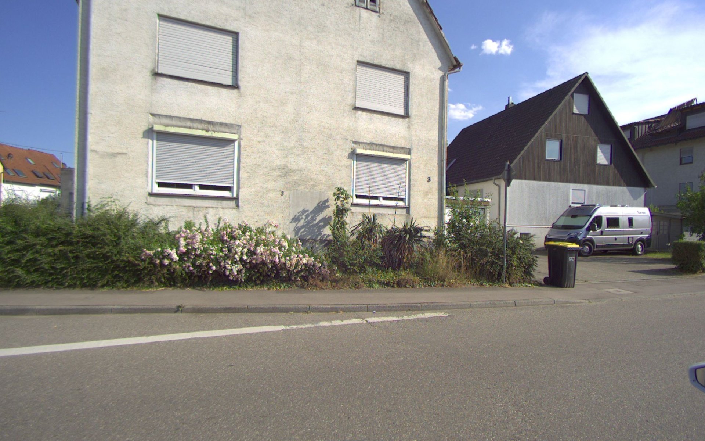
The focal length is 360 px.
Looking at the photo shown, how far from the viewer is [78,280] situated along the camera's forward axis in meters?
6.66

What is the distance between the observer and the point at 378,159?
11.1 meters

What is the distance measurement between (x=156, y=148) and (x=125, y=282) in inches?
135

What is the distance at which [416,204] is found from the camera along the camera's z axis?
463 inches

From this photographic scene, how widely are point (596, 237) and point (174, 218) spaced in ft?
62.3

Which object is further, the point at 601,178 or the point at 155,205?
the point at 601,178

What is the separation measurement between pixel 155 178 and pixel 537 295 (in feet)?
29.3

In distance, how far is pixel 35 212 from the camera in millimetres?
6641

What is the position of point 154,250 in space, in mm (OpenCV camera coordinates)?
(-3895, 516, 7002)

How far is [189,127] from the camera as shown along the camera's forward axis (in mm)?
8846

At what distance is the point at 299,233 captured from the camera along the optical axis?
1011 centimetres

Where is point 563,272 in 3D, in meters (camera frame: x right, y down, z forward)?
(5.23, 1.20, 9.10)

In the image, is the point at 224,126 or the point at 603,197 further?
the point at 603,197

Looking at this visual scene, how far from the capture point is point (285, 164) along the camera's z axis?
995 cm

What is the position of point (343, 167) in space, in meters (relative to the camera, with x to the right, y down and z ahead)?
(-0.33, -1.58, 10.65)

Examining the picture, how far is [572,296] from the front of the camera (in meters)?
7.55

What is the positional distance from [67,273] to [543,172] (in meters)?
22.1

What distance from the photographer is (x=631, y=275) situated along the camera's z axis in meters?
11.2

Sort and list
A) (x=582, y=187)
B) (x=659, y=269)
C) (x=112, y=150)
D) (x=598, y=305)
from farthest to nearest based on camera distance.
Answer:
(x=582, y=187)
(x=659, y=269)
(x=112, y=150)
(x=598, y=305)

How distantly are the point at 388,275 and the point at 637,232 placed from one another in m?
18.1

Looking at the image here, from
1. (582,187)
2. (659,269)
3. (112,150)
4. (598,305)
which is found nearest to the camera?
(598,305)

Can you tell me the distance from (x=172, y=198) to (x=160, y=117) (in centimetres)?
190

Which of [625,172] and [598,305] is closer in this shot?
[598,305]
